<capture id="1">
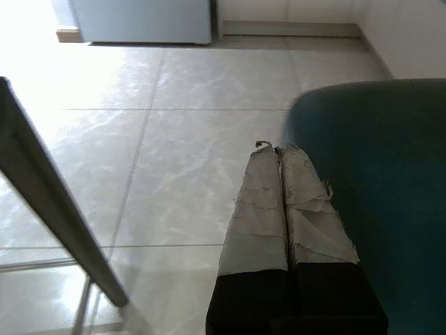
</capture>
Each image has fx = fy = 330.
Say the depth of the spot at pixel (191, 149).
1.1 meters
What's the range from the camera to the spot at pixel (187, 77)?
1.5 meters
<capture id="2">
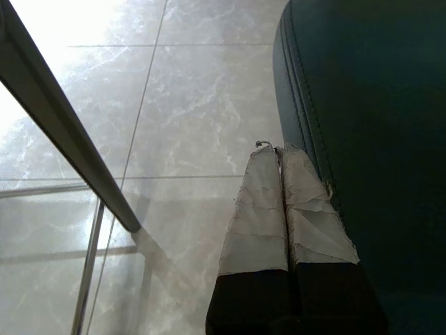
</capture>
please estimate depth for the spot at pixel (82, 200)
0.9 meters
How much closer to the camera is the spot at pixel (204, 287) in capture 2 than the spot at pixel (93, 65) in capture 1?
0.8 meters
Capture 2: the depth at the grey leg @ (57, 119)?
0.5 meters
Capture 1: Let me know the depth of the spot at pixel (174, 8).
1.6 meters
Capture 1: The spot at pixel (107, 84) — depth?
1.4 meters
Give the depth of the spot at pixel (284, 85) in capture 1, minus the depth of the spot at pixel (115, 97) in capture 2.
0.3 meters
